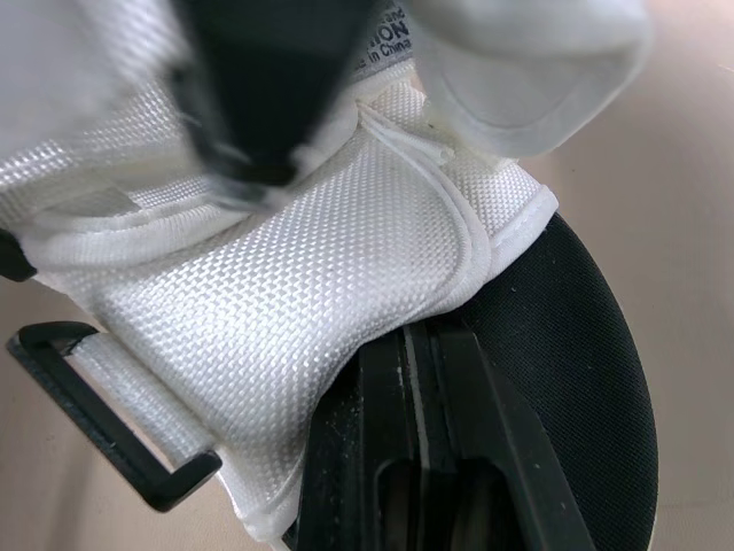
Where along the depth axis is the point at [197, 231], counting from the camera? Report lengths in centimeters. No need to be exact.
8 centimetres

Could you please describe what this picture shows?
A close-up of a white woven fabric item with straps and a black plastic buckle loop, with a dark gripper in front of it and a black rounded, textured object beneath it on a plain beige-pink surface.

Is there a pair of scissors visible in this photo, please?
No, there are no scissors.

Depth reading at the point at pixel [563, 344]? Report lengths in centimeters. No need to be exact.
10 centimetres

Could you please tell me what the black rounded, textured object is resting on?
A plain beige-pink surface

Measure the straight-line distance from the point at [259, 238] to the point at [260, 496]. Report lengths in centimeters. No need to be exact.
4 centimetres

